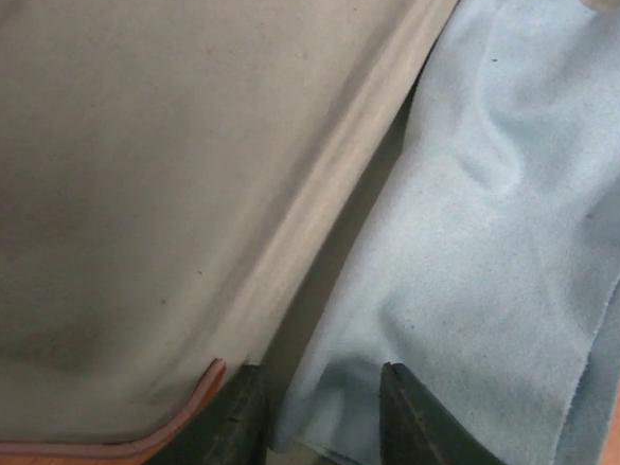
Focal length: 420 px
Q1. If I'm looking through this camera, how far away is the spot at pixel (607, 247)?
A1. 9.2cm

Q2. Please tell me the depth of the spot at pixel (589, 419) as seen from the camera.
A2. 8.6cm

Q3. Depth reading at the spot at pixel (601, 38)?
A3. 9.9cm

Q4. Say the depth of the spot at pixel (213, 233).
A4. 10.6cm

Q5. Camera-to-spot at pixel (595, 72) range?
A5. 9.6cm

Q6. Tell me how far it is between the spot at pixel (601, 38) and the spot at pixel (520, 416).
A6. 9.1cm

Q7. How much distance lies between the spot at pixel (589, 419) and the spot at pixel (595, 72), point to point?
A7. 7.9cm

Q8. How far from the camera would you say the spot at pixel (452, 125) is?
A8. 9.4cm

